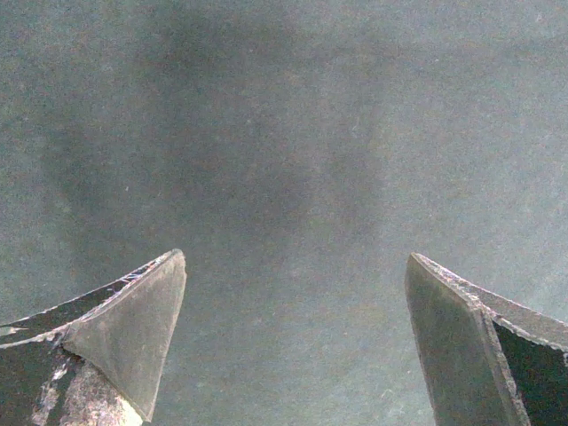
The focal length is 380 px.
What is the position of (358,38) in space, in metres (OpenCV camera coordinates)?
(0.036, -0.084, 0.183)

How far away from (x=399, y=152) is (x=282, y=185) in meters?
0.07

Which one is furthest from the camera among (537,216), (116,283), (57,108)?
(537,216)

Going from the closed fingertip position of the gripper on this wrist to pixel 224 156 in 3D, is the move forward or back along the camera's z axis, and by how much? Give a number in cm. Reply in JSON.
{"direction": "forward", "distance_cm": 2.4}

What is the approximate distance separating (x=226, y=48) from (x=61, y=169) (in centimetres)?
8.3

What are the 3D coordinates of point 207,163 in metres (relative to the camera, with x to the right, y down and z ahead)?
(-0.034, -0.022, 0.171)

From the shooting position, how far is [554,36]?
0.23 m

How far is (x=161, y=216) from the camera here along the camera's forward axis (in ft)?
0.56

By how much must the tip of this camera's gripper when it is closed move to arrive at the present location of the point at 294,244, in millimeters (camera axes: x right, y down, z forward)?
(2, -3, 46)

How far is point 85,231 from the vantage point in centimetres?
16.0

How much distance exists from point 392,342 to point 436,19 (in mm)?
185

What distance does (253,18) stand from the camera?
0.541 feet

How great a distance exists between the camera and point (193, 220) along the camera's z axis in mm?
175

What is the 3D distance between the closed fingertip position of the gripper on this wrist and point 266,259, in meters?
0.04

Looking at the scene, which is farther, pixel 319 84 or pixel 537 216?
pixel 537 216

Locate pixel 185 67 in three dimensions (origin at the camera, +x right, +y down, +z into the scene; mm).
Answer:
(-41, -60, 160)

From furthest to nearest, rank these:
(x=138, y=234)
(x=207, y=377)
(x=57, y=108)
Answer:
(x=207, y=377) → (x=138, y=234) → (x=57, y=108)

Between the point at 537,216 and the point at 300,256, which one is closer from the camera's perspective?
the point at 300,256

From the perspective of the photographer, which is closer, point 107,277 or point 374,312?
point 107,277

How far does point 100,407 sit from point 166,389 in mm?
113

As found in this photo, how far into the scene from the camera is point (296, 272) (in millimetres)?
199

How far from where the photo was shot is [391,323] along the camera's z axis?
230mm

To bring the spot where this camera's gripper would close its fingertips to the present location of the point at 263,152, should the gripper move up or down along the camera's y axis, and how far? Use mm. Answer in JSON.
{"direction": "up", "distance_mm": 47}

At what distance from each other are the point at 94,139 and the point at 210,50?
60mm

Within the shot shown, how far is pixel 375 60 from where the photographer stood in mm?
189

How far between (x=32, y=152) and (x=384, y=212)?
0.17 meters

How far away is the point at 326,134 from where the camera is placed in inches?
7.41
